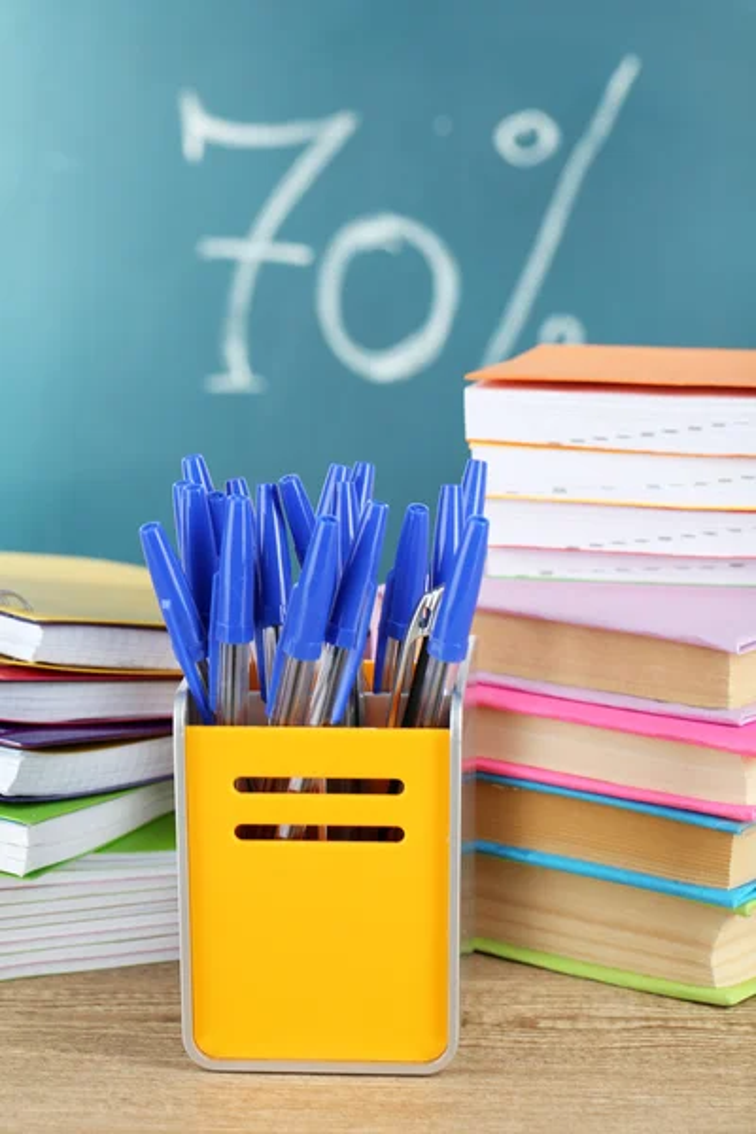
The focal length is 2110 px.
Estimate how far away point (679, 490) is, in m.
0.761
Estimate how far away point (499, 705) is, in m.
0.740
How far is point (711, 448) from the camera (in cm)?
75.3
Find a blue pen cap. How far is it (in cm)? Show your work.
Position in the image: (460, 596)
Opposite edges: (443, 660), (481, 516)
Span in the image = √((481 − 443)² + (660 − 516)²) = 149 px
True span ≈ 4.5 cm
Distance = focal length × true span / span in the image = 2110 × 4.5 / 149 = 63.7 cm
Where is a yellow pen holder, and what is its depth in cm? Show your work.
Position in the image: (320, 898)
Opposite edges: (309, 728), (327, 1068)
Span in the image = √((327 − 309)² + (1068 − 728)²) = 340 px
True span ≈ 10.7 cm
Distance = focal length × true span / span in the image = 2110 × 10.7 / 340 = 66.4 cm
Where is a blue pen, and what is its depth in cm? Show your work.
Position in the image: (235, 611)
Opposite edges: (229, 722), (240, 496)
Span in the image = √((240 − 229)² + (722 − 496)²) = 226 px
True span ≈ 6.9 cm
Distance = focal length × true span / span in the image = 2110 × 6.9 / 226 = 64.4 cm
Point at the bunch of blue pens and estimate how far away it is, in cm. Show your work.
Position in the image: (326, 596)
Opposite edges: (155, 588), (473, 603)
Span in the image = √((473 − 155)² + (603 − 588)²) = 318 px
True span ≈ 9.9 cm
Distance = focal length × true span / span in the image = 2110 × 9.9 / 318 = 65.7 cm
